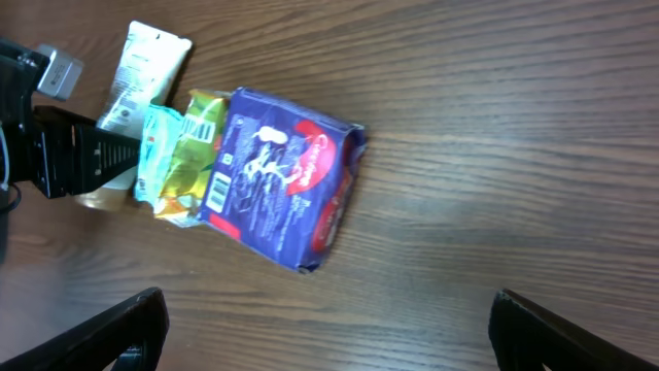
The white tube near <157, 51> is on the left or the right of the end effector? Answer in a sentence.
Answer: Relative to the gripper, the white tube near <157, 51> is on the left.
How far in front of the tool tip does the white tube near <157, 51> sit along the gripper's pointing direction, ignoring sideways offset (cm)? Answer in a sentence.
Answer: Only counting the approach direction, the white tube near <157, 51> is forward of the fingertip plane by 32.5 cm.
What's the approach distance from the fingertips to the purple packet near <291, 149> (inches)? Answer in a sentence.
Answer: In the gripper's forward direction, the gap from the tips to the purple packet near <291, 149> measures 7.0 in.
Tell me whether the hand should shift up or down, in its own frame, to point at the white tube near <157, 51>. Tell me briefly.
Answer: Move up.
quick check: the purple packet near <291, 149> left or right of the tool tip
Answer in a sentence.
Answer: In the photo, the purple packet near <291, 149> is found to the left of the gripper.
